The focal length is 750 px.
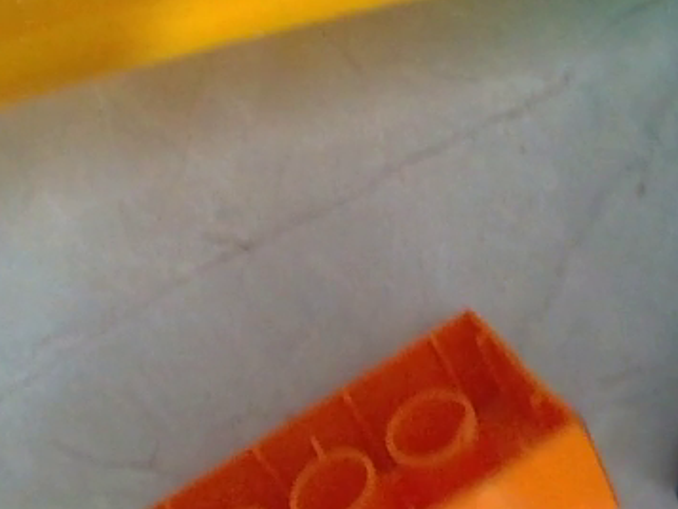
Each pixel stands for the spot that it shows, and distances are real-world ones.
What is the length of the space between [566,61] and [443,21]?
0.85 inches

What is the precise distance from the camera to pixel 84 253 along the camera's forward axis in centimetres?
12.2

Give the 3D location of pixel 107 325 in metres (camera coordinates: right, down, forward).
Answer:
(-0.038, 0.012, 0.122)

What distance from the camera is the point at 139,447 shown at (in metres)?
0.12

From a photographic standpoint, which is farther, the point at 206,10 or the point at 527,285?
the point at 527,285

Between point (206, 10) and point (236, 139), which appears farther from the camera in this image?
point (236, 139)

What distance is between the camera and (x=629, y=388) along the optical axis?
0.413 ft

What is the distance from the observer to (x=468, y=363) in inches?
4.43

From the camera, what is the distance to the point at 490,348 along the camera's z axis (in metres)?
0.11

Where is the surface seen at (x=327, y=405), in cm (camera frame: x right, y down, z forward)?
(-0.2, 2.3, 11.3)

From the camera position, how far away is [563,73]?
0.13m

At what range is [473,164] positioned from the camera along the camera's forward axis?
126 mm

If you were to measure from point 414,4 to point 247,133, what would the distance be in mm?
35

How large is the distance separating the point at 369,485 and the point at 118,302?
0.05m

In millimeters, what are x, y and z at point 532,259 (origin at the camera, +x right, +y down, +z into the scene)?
(32, 1, 126)

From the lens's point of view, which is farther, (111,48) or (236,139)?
(236,139)

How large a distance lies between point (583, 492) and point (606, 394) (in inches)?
1.44

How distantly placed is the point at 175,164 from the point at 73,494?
0.188 feet

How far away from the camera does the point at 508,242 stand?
0.412ft

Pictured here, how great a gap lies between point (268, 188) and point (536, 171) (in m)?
0.04

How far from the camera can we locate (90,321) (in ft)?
0.40
